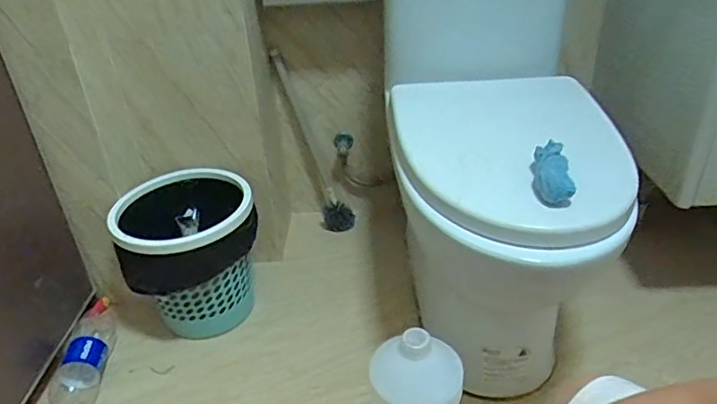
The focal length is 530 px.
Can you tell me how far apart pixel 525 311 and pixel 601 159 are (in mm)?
509

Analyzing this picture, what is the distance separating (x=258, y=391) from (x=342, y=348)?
7.10 inches

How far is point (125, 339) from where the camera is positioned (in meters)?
1.10

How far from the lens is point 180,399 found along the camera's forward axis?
3.192 feet

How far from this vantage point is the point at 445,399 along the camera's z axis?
74.5 cm

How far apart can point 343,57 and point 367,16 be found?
116 millimetres

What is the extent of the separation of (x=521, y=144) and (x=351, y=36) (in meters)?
0.45

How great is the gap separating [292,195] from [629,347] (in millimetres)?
836

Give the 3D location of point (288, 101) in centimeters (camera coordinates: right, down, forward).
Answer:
(-16.8, -24.0, 126.9)

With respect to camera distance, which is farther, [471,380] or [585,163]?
[585,163]

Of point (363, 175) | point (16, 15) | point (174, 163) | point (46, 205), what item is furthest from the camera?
point (363, 175)

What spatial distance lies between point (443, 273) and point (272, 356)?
0.43 m

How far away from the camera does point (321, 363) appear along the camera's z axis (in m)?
1.03

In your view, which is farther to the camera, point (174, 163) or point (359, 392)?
point (174, 163)

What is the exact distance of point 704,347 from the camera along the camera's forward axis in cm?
105.9

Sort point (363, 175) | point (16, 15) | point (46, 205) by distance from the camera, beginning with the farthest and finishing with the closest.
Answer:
1. point (363, 175)
2. point (46, 205)
3. point (16, 15)

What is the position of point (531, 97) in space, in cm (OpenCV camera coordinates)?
(33.2, -20.1, 102.4)

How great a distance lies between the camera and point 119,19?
977 millimetres

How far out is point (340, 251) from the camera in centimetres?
132.4

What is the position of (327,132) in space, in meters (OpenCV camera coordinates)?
(-0.077, -0.172, 1.319)

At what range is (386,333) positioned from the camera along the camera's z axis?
111.5 cm

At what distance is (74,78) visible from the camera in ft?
3.03

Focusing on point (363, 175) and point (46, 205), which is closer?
point (46, 205)
